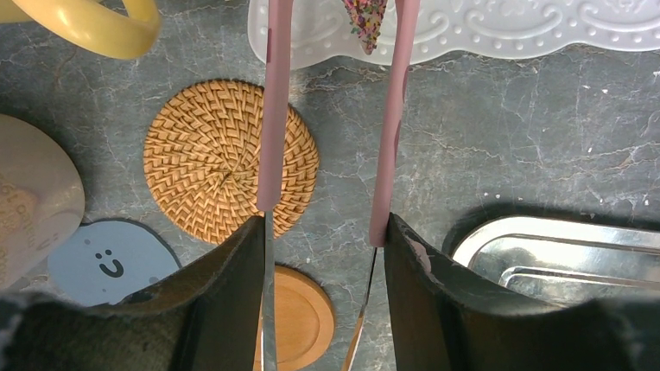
the round wooden coaster at x=304, y=310 left-right relation to gripper = Left
the round wooden coaster at x=304, y=310 distance along gripper axis = 8 millimeters
